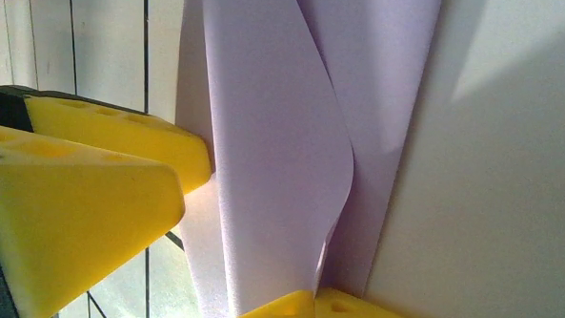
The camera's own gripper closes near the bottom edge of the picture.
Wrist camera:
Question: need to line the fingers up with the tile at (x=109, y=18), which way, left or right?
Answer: Left.

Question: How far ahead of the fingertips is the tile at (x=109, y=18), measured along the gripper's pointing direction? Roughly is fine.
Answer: 12 cm.

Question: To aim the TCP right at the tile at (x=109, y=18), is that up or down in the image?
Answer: Up.

